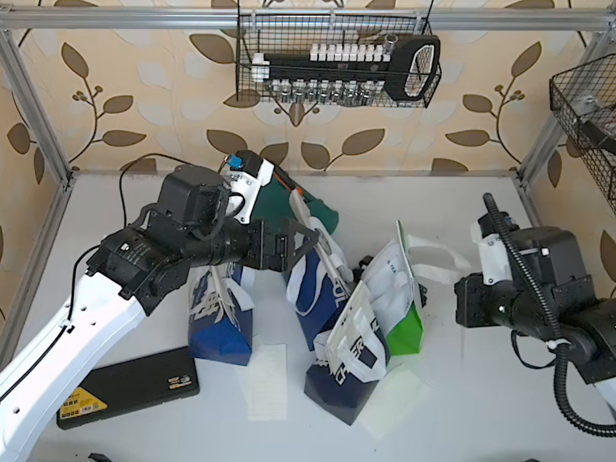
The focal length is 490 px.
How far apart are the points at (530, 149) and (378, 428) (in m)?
0.794
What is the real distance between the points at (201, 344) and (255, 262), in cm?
29.2
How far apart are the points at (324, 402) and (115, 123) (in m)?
0.774
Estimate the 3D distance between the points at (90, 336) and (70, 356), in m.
0.023
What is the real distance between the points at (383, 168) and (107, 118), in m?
0.690
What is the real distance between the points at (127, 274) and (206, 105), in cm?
70.1
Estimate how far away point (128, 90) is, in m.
1.074
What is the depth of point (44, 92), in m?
1.086
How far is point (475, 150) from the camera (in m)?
1.212
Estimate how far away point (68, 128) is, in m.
1.163
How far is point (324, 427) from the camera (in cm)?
84.7
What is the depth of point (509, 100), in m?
1.097
